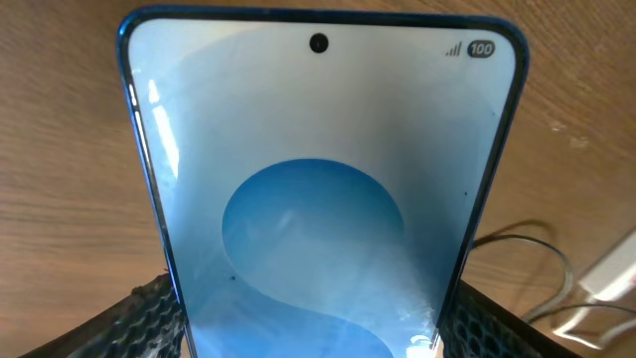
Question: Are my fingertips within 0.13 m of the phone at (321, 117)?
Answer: Yes.

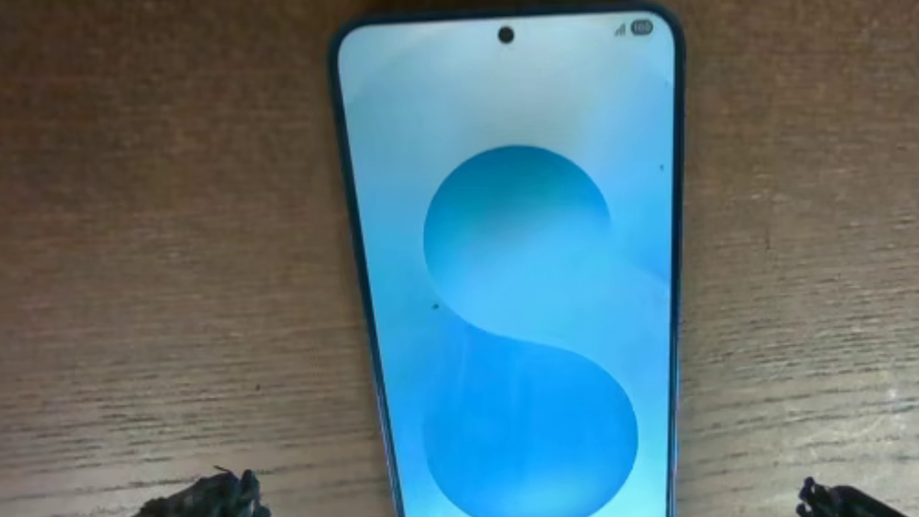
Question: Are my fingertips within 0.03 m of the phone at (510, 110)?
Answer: No.

